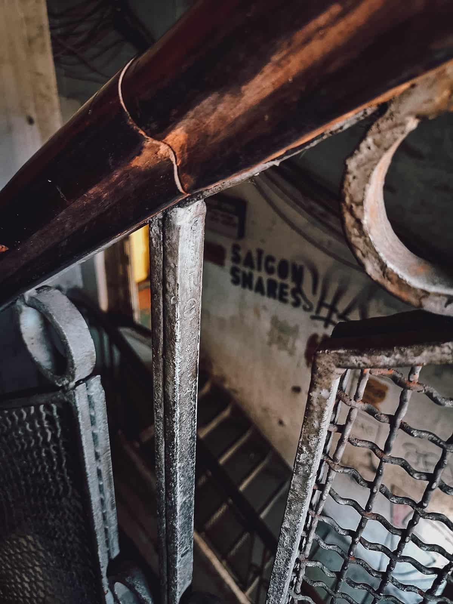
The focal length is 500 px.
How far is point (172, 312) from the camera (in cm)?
37.9
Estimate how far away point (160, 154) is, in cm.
31.7
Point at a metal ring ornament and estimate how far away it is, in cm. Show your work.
Location: (64, 330)
Edge pixels: (33, 291), (81, 379)
Apparent span = sqrt((81 - 33)^2 + (379 - 291)^2) = 100 px
Real span: about 9.5 cm
Distance from the camera = focal length * real span / apparent span = 500 * 9.5 / 100 = 47.5 cm
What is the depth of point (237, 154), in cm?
29.8
